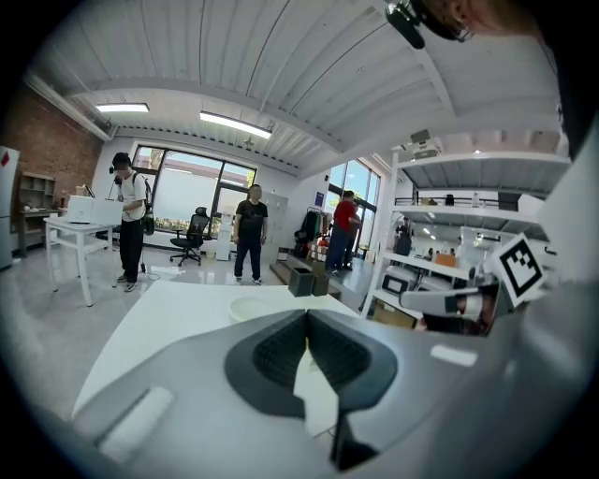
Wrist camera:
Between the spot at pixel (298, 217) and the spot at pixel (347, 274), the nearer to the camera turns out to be the spot at pixel (347, 274).
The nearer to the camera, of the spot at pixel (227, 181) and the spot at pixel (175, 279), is the spot at pixel (175, 279).
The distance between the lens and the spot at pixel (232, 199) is 3.49 m.
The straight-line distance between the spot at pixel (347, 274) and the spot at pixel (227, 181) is 3.76 m.
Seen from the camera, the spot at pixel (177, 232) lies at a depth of 2.27 m.
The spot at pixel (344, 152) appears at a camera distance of 2.35 m.
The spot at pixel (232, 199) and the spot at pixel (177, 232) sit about 1.65 m from each other.
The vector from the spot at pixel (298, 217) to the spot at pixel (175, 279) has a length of 3.30 m.
